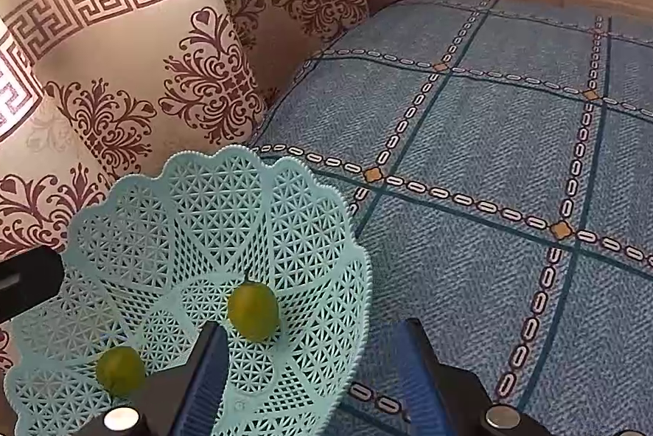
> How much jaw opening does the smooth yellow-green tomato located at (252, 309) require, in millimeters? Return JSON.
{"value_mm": 30}
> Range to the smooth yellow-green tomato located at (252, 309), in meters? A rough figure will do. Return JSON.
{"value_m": 0.23}
